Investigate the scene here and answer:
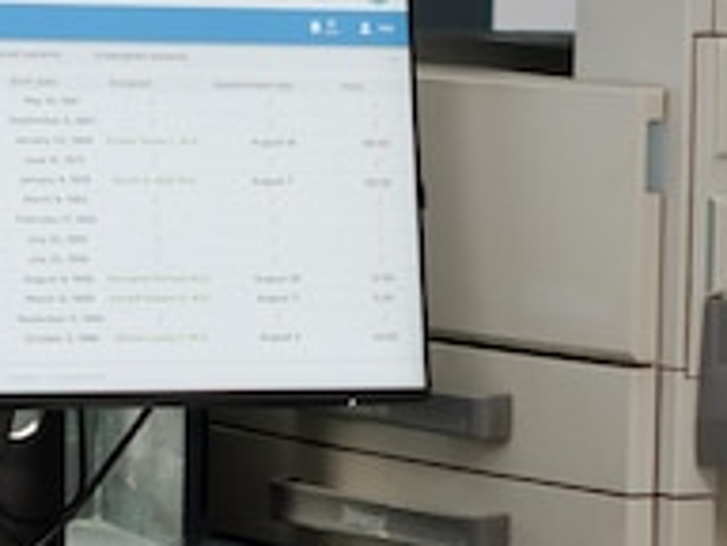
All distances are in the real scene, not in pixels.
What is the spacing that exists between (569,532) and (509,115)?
302mm

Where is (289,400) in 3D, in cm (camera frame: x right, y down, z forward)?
(-5, 9, 232)

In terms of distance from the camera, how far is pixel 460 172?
2407 millimetres

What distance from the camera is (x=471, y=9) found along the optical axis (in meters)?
4.20

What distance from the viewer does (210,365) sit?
231 centimetres

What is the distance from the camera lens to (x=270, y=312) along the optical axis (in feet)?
7.62

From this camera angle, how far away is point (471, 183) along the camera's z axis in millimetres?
2393

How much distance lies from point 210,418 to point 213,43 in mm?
372

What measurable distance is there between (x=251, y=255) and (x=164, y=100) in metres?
0.12

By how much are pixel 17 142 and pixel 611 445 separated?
456 mm

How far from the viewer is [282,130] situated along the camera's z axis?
91.8 inches

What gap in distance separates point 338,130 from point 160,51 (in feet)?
0.46

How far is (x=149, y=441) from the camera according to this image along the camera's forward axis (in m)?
2.54

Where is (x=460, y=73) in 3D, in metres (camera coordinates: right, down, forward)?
(0.07, -0.15, 2.43)

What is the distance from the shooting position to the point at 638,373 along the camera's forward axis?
2243 millimetres

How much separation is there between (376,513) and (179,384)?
22 centimetres

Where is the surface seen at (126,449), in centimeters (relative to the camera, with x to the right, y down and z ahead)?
(-18, 14, 254)

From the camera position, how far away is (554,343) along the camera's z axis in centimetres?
232
